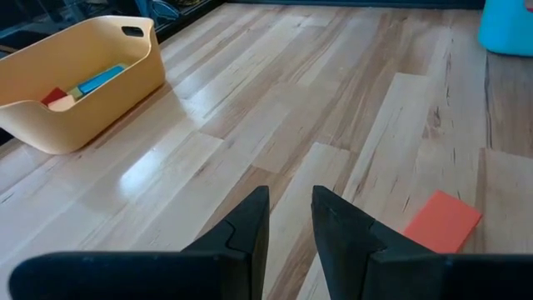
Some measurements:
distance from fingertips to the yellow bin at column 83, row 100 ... 28 cm
